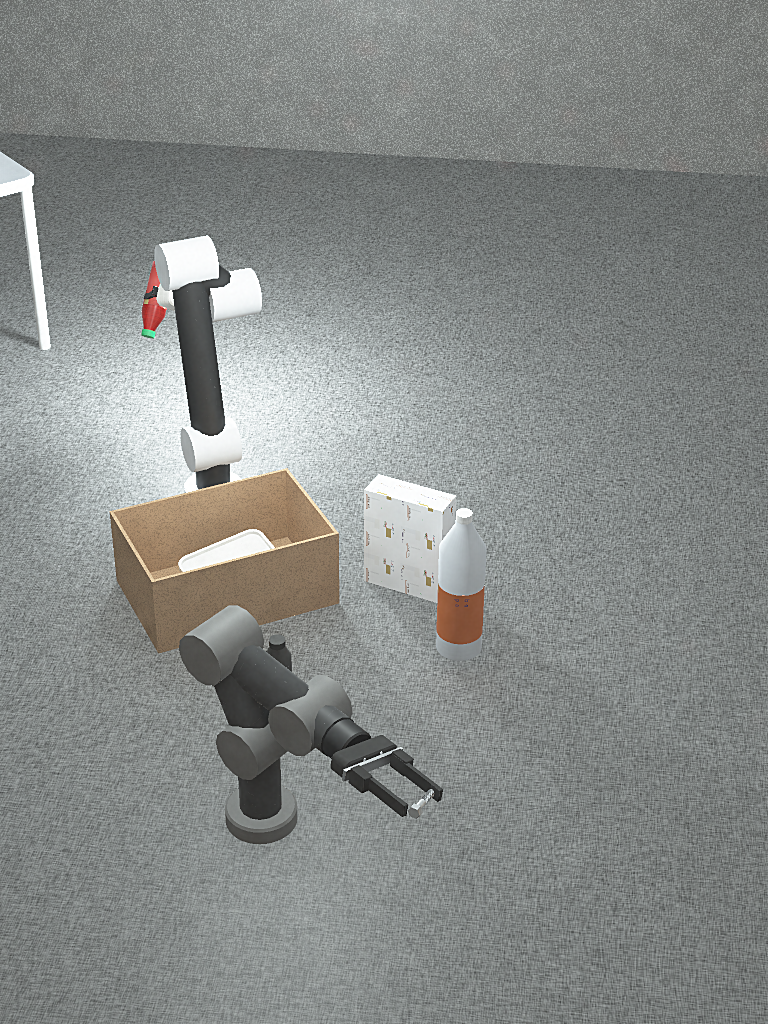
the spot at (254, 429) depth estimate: 386 centimeters
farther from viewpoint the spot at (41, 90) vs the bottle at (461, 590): the spot at (41, 90)
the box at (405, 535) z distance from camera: 325 centimeters
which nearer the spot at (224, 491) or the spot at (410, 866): the spot at (410, 866)
